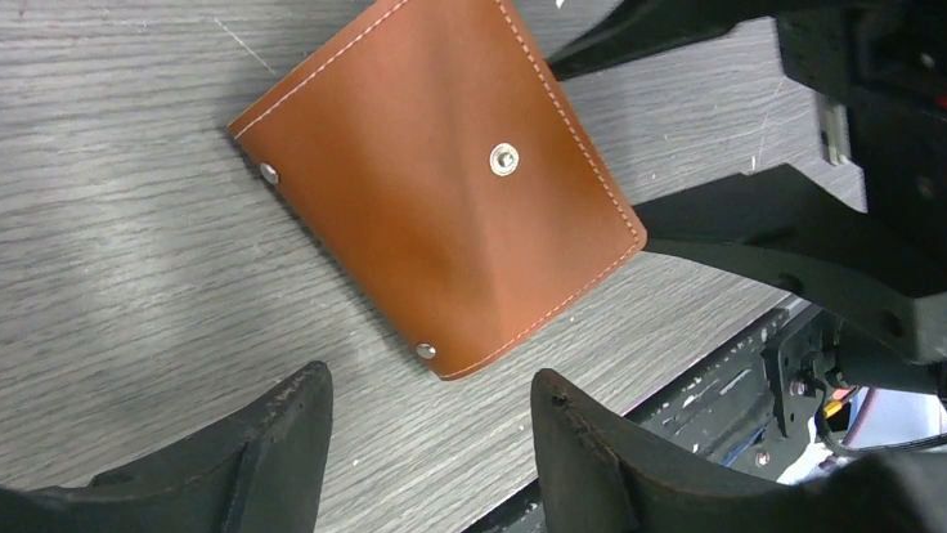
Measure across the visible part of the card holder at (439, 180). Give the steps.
Real span ≈ 10.1 cm
Edges: (341, 31), (561, 310)
Apparent span = √((561 − 341)² + (310 − 31)²) = 355 px
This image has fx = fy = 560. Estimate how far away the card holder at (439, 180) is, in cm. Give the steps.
Distance = focal length × real span ÷ apparent span = 560 × 10.1 ÷ 355 = 15.9 cm
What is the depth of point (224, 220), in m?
0.154
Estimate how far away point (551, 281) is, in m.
0.173
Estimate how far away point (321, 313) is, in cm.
17.3
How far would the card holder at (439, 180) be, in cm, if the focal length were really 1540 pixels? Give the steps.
Distance = focal length × real span ÷ apparent span = 1540 × 10.1 ÷ 355 = 43.8 cm
